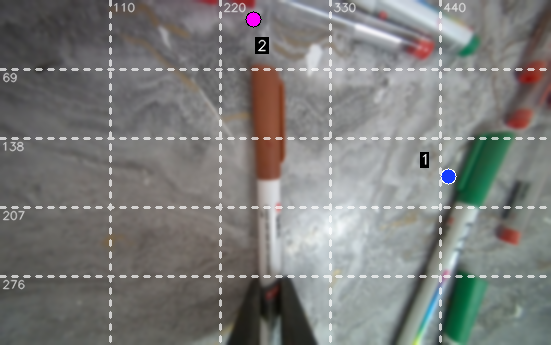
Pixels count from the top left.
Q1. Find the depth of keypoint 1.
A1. 11.2cm

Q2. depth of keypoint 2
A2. 8.1cm

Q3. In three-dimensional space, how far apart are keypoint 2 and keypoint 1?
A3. 13.1cm

